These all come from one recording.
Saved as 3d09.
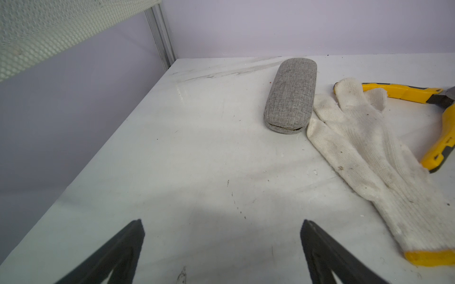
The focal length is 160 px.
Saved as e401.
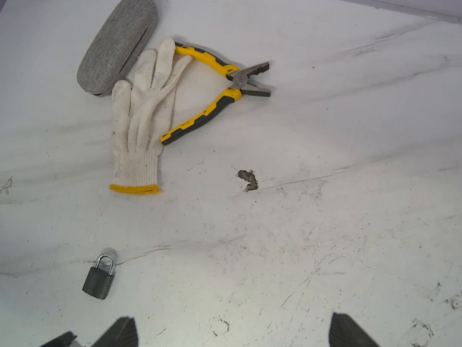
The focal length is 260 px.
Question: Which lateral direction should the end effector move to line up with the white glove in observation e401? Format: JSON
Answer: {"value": "left"}

